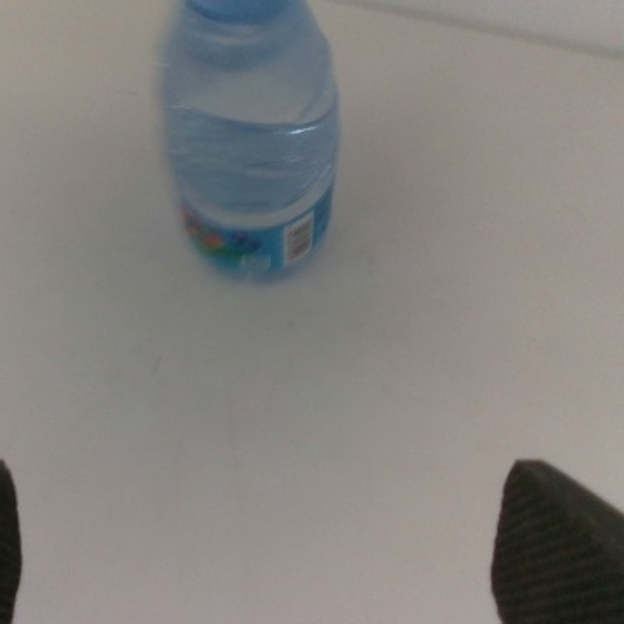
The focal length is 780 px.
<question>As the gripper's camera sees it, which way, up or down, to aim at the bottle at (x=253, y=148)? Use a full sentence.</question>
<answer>To point right at the bottle at (x=253, y=148), the image-frame shift for the gripper is up.</answer>
